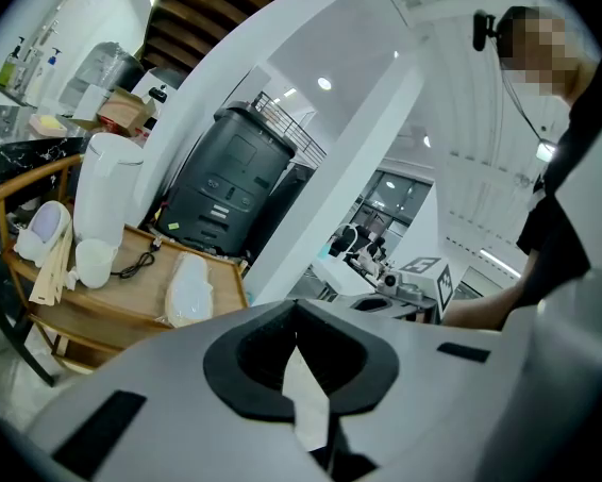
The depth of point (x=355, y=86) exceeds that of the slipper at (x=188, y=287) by 280.9cm.
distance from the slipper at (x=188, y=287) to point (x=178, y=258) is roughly 15.1cm
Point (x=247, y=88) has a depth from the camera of 137.6cm.
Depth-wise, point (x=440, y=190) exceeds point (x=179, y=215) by 156.5cm.
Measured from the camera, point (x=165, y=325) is 25.0cm away.
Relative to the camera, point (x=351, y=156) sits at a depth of 80.0cm.
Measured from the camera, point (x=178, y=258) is 43.5cm away.
